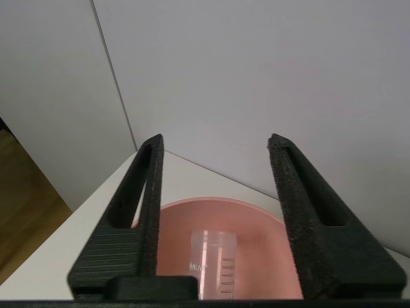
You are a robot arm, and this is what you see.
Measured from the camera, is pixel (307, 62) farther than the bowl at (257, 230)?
No
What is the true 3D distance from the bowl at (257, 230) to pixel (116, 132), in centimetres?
23.3 centimetres
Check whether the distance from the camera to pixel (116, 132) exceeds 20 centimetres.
Yes
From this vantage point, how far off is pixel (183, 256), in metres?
0.224 metres
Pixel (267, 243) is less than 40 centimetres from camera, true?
Yes
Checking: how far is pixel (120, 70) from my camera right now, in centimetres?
26.9 centimetres
